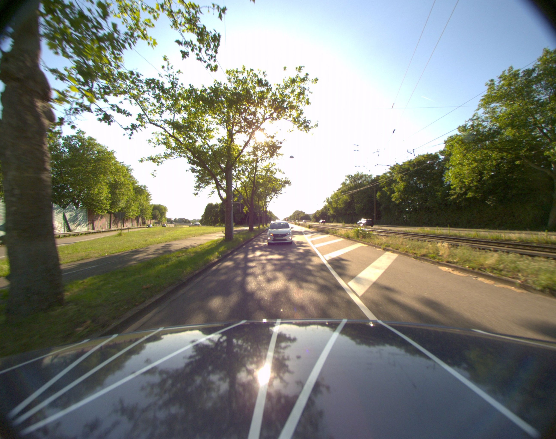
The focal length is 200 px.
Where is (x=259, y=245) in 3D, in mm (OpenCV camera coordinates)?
(-1350, 1613, 13341)

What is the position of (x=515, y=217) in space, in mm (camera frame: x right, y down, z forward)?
(28157, -458, 23215)

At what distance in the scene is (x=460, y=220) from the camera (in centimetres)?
3017

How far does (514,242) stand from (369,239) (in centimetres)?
750

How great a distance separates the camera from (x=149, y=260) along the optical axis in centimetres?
950

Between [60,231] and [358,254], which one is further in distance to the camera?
[60,231]

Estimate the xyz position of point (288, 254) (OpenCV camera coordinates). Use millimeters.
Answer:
(477, 1601, 9622)

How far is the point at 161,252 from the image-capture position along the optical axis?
1195cm

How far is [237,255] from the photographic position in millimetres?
9502

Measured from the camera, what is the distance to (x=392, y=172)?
49.5m

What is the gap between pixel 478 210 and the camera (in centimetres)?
2765

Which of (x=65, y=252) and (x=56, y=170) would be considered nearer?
(x=65, y=252)

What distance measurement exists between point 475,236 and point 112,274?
19.7 m

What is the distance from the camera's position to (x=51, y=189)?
28.8m

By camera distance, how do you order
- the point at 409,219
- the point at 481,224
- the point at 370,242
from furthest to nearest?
1. the point at 409,219
2. the point at 481,224
3. the point at 370,242

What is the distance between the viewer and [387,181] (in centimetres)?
5292

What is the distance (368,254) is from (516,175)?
2824 cm

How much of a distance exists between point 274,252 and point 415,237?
1352cm

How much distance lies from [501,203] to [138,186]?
82682 millimetres

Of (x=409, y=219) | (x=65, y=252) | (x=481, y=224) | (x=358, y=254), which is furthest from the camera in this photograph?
(x=409, y=219)

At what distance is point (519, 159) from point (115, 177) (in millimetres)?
64117

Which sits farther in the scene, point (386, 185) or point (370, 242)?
point (386, 185)

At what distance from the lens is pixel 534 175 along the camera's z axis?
68.4 ft
